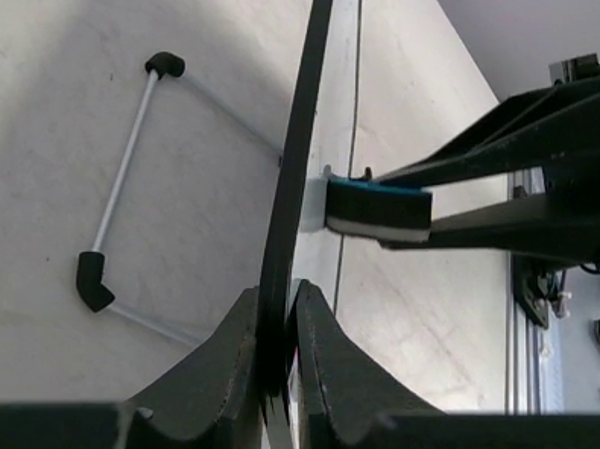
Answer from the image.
Question: Length of the straight line joining the surface at (73, 279) and the surface at (444, 169)?
Answer: 15.6 cm

Question: Tell me the distance between the surface at (470, 383) and the surface at (110, 310).
Answer: 35.3 cm

Question: How far is the surface at (470, 383) from where the picture was taken?
Answer: 50.9 cm

